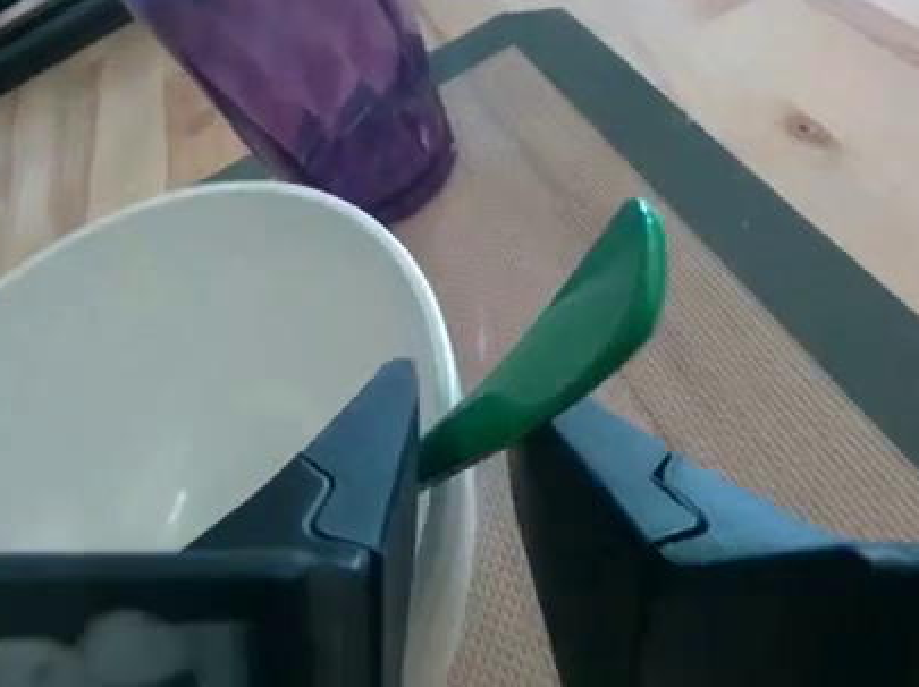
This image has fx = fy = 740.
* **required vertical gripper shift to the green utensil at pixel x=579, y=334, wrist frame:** Up: 2.4 cm.
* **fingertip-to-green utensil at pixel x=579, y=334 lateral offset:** Right: 0.7 cm.
